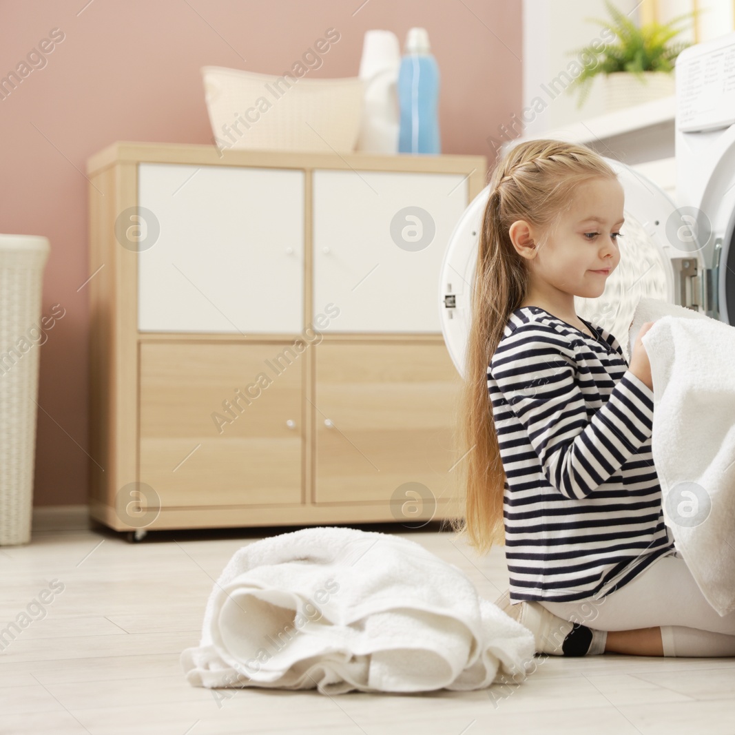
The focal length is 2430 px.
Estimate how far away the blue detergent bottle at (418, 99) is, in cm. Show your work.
Edges: (418, 28), (419, 154)
Physical size: about 27.9 cm
Size in the image = sqrt((419 - 418)^2 + (154 - 28)^2) = 126 px
Distance from the camera = focal length * physical size / size in the image = 2430 * 27.9 / 126 = 538.1 cm
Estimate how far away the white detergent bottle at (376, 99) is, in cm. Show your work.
Edges: (382, 30), (376, 153)
Physical size: about 27.5 cm
Size in the image = sqrt((382 - 376)^2 + (153 - 30)^2) = 123 px
Distance from the camera = focal length * physical size / size in the image = 2430 * 27.5 / 123 = 543.3 cm
